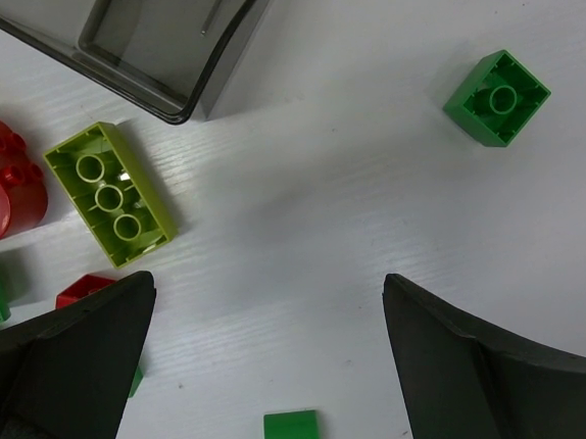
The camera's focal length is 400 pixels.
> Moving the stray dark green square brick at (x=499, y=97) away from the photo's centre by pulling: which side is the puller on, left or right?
Right.
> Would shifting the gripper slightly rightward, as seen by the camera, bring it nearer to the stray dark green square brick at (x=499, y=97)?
Yes.
